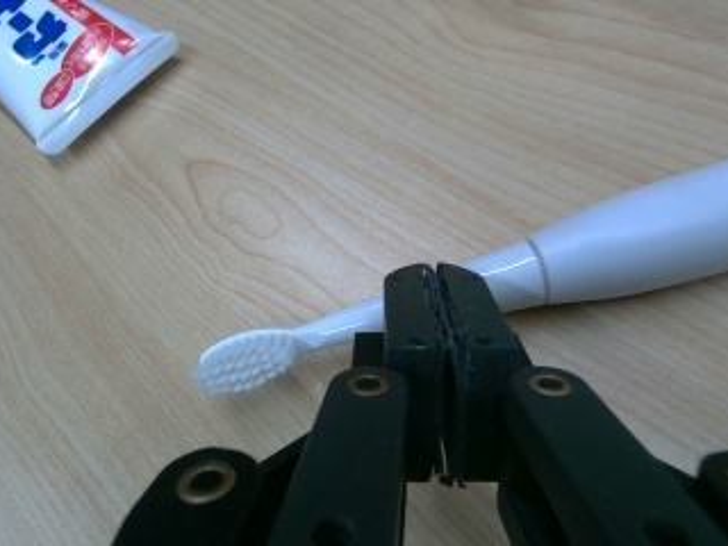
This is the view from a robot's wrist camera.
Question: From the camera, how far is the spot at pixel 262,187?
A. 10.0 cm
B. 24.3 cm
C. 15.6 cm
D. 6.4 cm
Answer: C

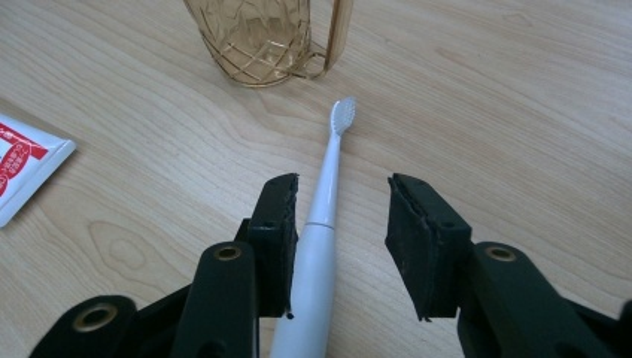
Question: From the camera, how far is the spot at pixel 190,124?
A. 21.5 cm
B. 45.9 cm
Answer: A

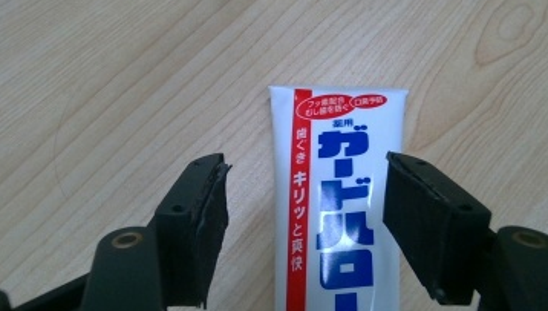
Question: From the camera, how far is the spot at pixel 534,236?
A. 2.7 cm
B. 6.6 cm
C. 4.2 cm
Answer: B

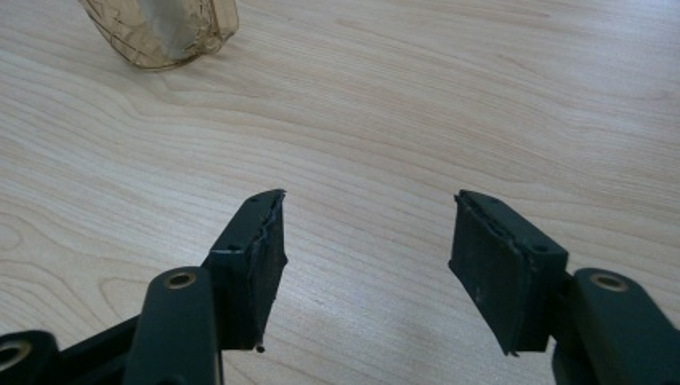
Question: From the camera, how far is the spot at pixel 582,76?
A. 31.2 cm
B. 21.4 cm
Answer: B

